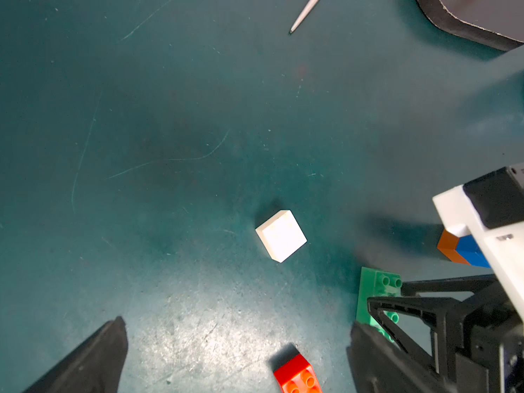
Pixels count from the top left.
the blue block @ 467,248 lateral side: right
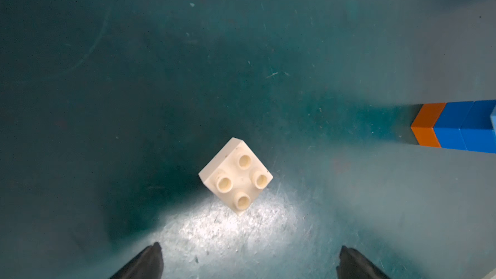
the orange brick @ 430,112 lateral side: right
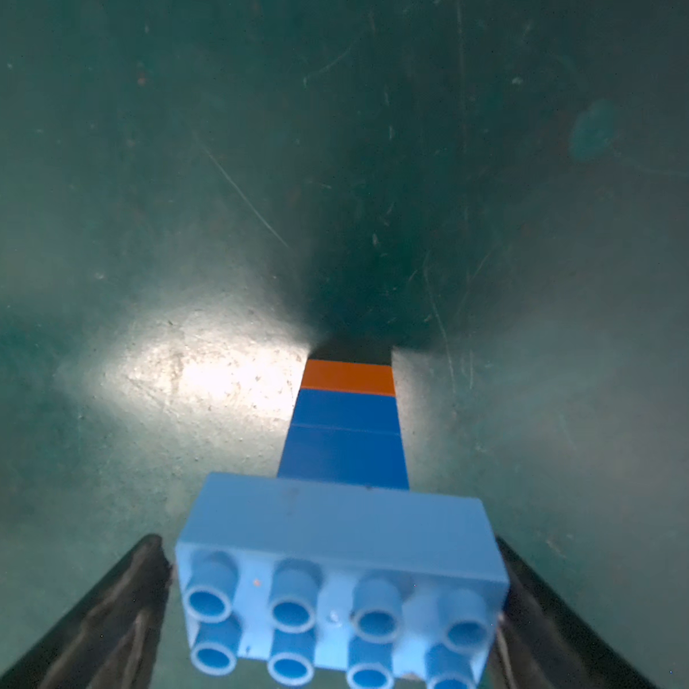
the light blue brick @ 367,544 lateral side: right
